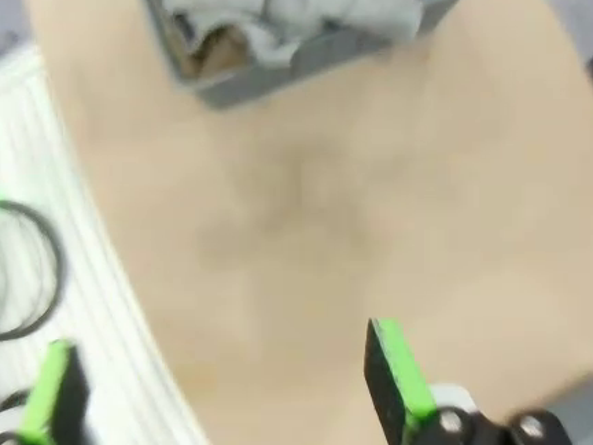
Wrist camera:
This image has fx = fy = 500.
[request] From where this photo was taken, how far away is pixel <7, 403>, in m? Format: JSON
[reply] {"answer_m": 0.650}
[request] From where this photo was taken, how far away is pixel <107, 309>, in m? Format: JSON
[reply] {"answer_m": 0.668}
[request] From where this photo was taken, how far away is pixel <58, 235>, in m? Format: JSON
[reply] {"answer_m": 0.670}
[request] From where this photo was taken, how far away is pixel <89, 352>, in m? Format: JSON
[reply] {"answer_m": 0.668}
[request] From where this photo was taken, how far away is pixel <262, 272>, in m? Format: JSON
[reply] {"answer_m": 0.523}
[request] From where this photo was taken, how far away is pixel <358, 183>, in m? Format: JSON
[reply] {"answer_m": 0.524}
